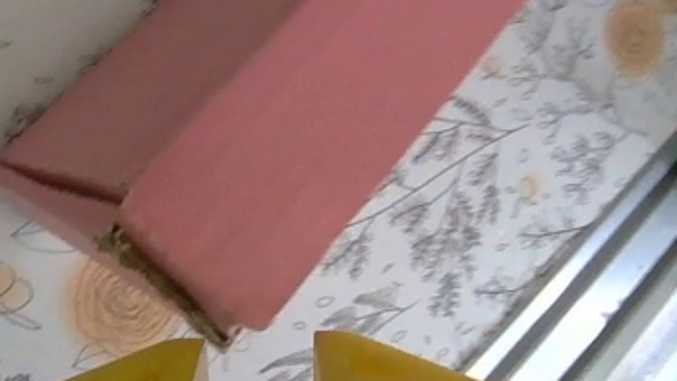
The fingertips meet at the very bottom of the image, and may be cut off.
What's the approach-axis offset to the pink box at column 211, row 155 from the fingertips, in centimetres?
~3 cm
